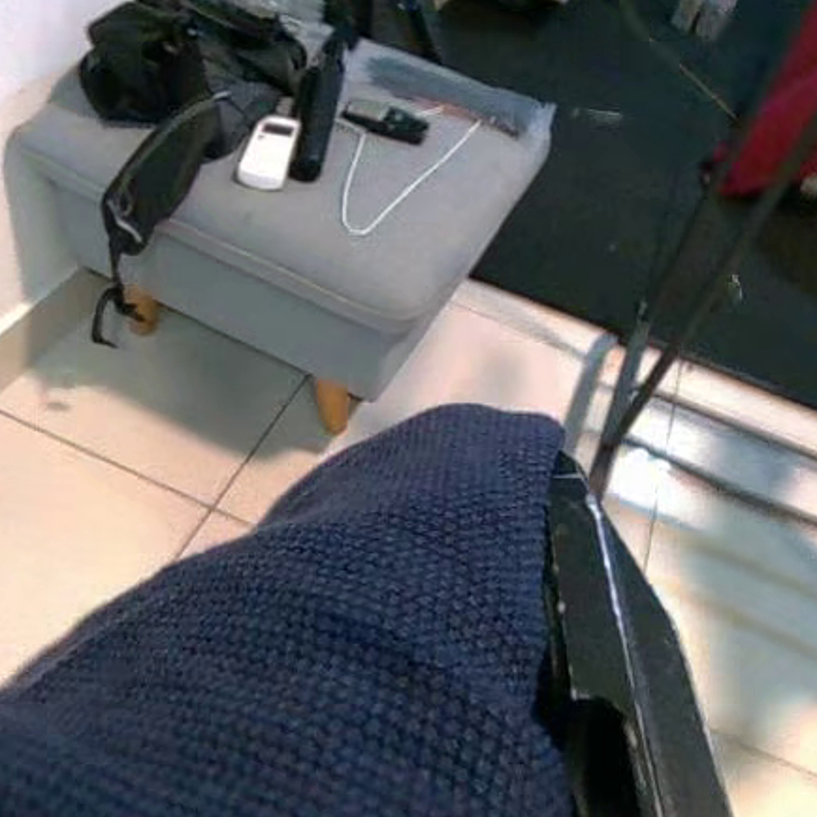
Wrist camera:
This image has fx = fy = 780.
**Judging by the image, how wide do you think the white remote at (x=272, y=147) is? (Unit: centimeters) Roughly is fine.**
I'd estimate 6 cm.

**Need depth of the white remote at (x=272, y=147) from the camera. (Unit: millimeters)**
Depth: 923 mm.

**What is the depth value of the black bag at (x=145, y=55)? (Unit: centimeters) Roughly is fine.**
The camera is 87 cm from the black bag at (x=145, y=55).

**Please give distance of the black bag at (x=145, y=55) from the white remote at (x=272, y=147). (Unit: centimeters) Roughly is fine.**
Looks like 17 cm.

